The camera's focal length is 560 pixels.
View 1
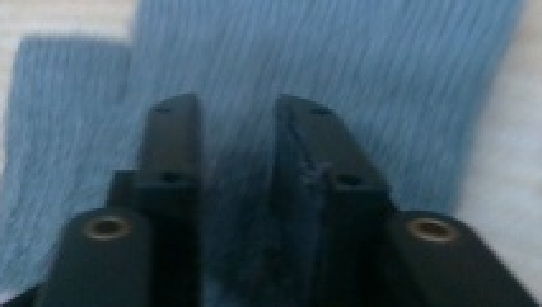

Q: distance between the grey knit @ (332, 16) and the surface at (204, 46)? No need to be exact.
about 3 cm
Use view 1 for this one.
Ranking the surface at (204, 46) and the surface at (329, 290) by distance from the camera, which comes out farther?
the surface at (204, 46)
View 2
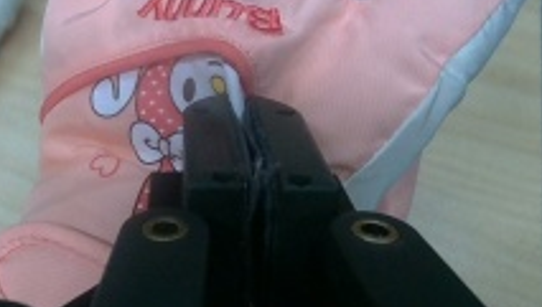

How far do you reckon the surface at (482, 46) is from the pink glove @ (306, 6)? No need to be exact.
about 4 cm
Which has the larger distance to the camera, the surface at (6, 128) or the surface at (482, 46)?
the surface at (6, 128)
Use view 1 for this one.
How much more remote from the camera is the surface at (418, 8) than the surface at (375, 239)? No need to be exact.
about 4 cm
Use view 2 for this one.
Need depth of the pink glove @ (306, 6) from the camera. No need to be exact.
about 13 cm
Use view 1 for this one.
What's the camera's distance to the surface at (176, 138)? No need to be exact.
about 8 cm
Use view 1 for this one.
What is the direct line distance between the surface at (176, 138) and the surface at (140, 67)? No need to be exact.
about 4 cm
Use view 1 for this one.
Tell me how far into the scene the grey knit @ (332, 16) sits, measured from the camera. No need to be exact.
about 11 cm
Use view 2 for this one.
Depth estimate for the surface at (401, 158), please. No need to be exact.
about 13 cm
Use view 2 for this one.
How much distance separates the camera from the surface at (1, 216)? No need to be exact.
about 20 cm
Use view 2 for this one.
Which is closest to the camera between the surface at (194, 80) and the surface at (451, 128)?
the surface at (194, 80)
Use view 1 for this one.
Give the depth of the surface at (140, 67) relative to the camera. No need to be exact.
about 12 cm
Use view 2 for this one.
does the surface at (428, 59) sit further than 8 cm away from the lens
yes
